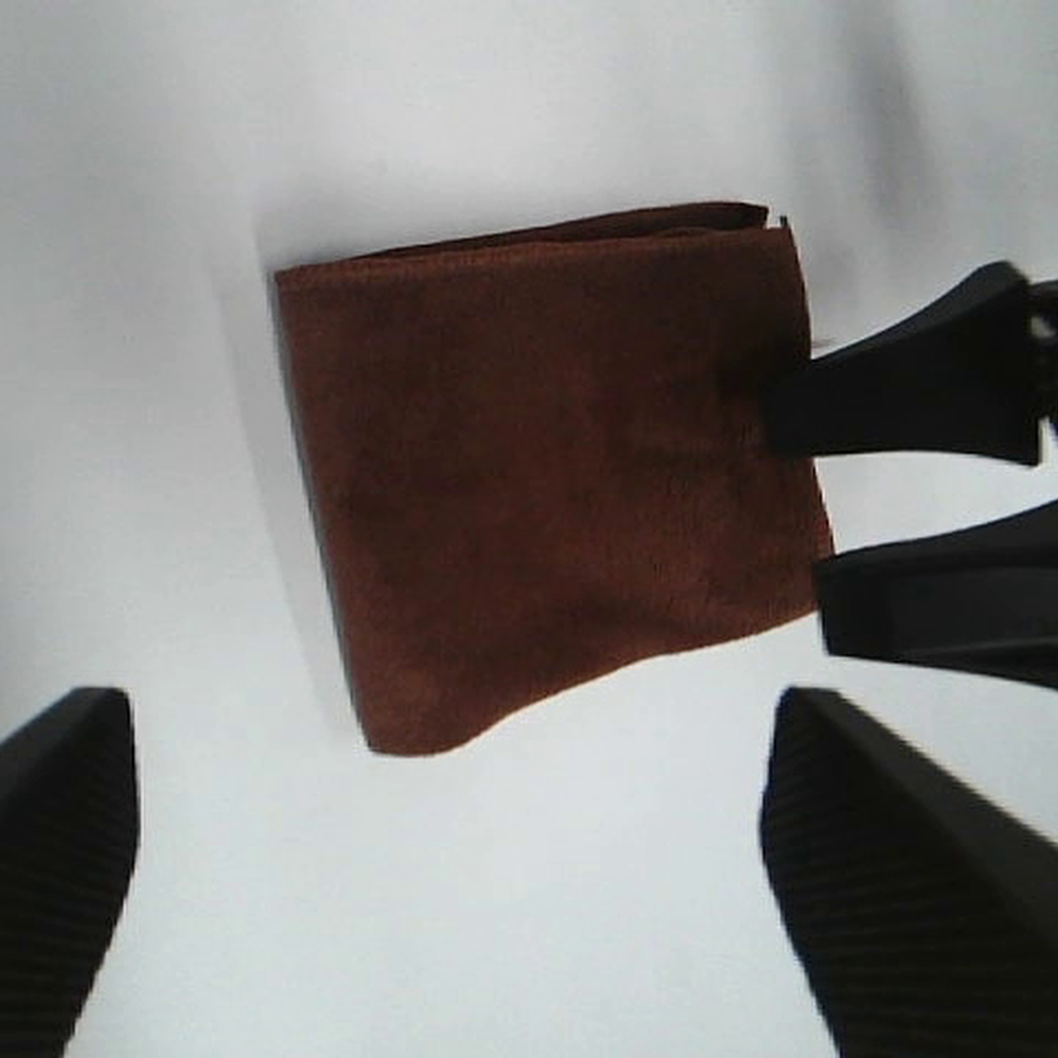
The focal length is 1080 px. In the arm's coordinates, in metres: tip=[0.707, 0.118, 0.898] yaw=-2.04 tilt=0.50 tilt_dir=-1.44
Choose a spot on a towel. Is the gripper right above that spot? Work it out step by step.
Towel: pixel (558, 466)
Going straight down, the gripper lands at: (158, 546)
Gap right in the picture ≈ 0.105 m
Gap up in the picture ≈ 0.020 m
Picture right, in the arm's axes = (cos(yaw), sin(yaw)) = (cos(-2.04), sin(-2.04)) = (-0.452, -0.892)
Picture up, in the arm's axes = (-sin(yaw), cos(yaw)) = (0.892, -0.452)
Move = gap right × picture right + gap up × picture up = 0.105 × (-0.452, -0.892) + 0.020 × (0.892, -0.452) = (-0.030, -0.103) m
New position = tip + move = (0.707, 0.118) + (-0.030, -0.103) = (0.677, 0.015) m
Length of the move = √((-0.030)² + (-0.103)²) = 0.107 m
Lined up (within 0.02 m)? 0.107 ≥ 0.02, so no
